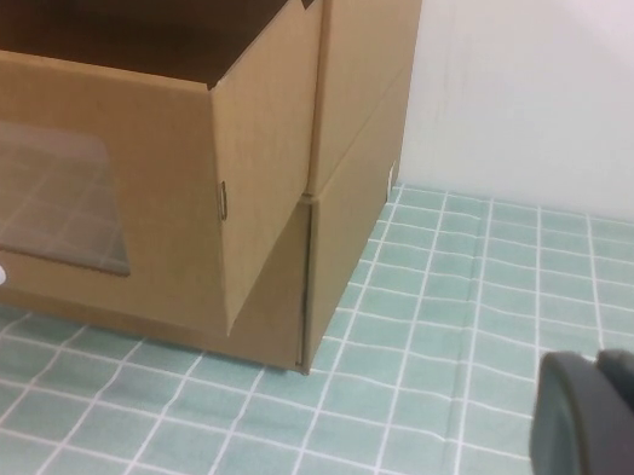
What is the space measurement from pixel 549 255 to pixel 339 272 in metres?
0.229

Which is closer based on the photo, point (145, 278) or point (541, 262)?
point (145, 278)

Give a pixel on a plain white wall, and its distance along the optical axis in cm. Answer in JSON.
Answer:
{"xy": [563, 76], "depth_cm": 70.0}

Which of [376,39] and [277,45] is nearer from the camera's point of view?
[277,45]

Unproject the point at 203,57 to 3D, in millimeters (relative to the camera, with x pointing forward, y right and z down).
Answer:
(575, -88, -140)

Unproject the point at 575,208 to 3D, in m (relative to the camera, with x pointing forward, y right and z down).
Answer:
(0.762, 0.266, -0.030)

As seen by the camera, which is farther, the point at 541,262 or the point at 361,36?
the point at 541,262

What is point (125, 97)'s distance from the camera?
0.274 metres

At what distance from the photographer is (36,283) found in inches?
14.51

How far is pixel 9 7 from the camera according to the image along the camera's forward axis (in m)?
0.522

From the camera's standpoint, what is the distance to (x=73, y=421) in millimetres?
464

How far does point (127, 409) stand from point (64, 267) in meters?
0.158

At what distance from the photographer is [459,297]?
610 mm

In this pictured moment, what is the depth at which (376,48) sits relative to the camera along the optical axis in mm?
514

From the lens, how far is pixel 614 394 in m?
0.095

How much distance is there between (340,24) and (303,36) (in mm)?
52

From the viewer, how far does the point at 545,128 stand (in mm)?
729

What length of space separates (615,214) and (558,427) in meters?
0.718
